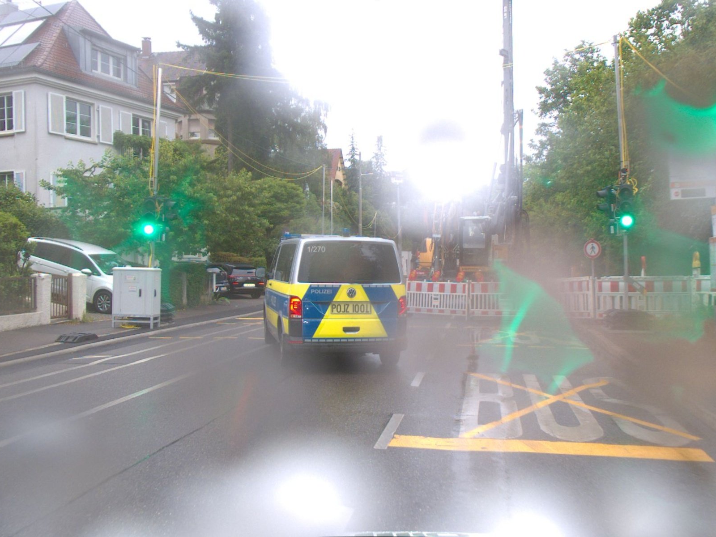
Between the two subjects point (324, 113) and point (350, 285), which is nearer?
point (350, 285)

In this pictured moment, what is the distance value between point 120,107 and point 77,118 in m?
2.51

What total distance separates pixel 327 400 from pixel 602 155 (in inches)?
791

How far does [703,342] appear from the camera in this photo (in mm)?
13053

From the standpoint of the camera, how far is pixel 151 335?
1569 centimetres

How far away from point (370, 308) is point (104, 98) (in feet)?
83.6

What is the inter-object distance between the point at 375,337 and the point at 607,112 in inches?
722

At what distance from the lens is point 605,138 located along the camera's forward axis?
27.0 meters

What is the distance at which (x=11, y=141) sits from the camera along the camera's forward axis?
2920 cm

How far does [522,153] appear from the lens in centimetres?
4672

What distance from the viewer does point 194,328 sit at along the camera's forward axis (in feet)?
58.0

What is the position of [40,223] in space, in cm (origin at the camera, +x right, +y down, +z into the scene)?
(-1066, -143, 2447)

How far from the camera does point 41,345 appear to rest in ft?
43.7

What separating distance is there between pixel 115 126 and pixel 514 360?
84.6ft

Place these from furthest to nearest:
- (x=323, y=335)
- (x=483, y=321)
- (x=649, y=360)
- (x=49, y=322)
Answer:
(x=483, y=321), (x=49, y=322), (x=649, y=360), (x=323, y=335)

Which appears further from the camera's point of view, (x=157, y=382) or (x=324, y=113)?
(x=324, y=113)

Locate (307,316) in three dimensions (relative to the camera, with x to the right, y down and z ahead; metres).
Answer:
(-0.69, 0.63, 9.97)

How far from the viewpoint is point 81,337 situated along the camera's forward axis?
1381 cm

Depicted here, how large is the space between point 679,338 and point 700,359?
3.00 meters

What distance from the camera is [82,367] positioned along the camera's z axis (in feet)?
35.8

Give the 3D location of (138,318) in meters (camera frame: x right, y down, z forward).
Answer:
(-5.20, 1.14, 17.23)

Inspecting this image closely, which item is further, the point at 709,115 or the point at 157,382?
the point at 709,115

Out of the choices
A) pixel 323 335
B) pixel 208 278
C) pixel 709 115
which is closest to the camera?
pixel 323 335
